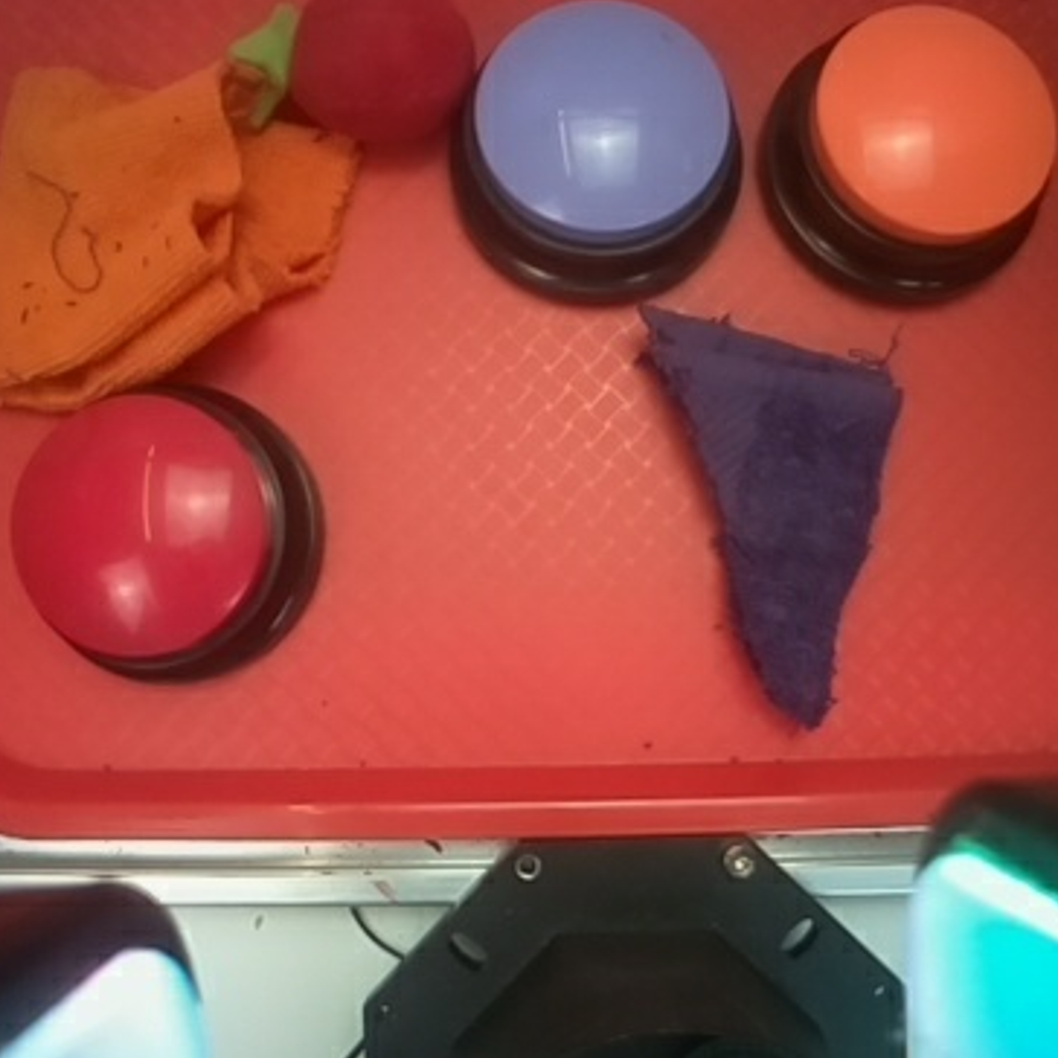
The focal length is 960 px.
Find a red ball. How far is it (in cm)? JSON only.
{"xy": [382, 56], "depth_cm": 28.7}
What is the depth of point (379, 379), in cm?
31.1
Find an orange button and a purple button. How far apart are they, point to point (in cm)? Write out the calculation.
Orange button: pixel (931, 143), depth ~ 27.9 cm
Purple button: pixel (603, 138), depth ~ 28.3 cm
Difference across the image ~ 9.8 cm
Depth difference = 28.3 - 27.9 = 0.4 cm
Straight-line distance = sqrt(difference across the image**2 + depth difference**2) = sqrt(9.8**2 + 0.4**2) = 9.8 cm
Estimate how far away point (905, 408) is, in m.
0.309
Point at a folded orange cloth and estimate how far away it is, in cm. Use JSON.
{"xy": [132, 231], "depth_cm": 28.9}
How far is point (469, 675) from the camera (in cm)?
30.6
